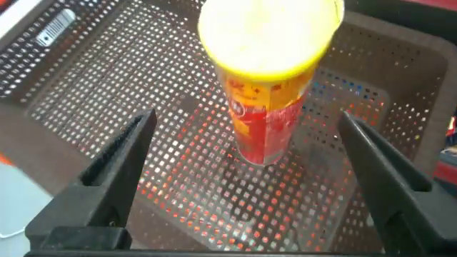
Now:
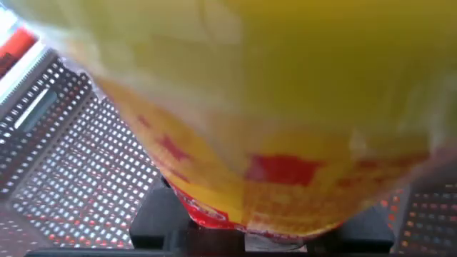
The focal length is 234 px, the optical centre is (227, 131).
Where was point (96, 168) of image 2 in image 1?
[115, 80]
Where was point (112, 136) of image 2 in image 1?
[130, 54]
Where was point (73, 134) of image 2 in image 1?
[93, 51]
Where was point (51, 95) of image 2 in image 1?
[72, 14]
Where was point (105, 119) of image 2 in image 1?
[124, 39]
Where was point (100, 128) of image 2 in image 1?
[119, 46]
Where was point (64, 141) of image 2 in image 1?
[85, 56]
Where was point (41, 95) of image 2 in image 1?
[66, 11]
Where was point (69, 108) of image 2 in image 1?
[91, 27]
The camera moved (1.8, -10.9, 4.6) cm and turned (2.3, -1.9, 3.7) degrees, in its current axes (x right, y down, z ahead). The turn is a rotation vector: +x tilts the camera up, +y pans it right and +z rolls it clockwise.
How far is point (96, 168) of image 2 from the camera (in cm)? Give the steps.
In image 1: (115, 80)
Lens distortion: small
With the camera's turn undone = (115, 80) rotated by (-2.3, 1.9, -3.7) degrees = (122, 97)
Shift in y = 97 - 168 = -71 px
Pixels from centre = 97 - 131 = -34 px
Depth = (focal length · move down - pixels from centre · move ahead) / shift = (234 · (-10.9) - (-34) · 4.6) / (-71) = (-2550.6 - (-156.4)) / (-71) = -2394.2 / (-71) = 33.7 cm
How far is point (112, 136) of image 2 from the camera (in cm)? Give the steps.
In image 1: (130, 54)
Lens distortion: small
With the camera's turn undone = (130, 54) rotated by (-2.3, 1.9, -3.7) degrees = (136, 71)
Shift in y = 71 - 136 = -65 px
Pixels from centre = 71 - 131 = -60 px
Depth = (focal length · move down - pixels from centre · move ahead) / shift = (234 · (-10.9) - (-60) · 4.6) / (-65) = (-2550.6 - (-276)) / (-65) = -2274.6 / (-65) = 35.0 cm
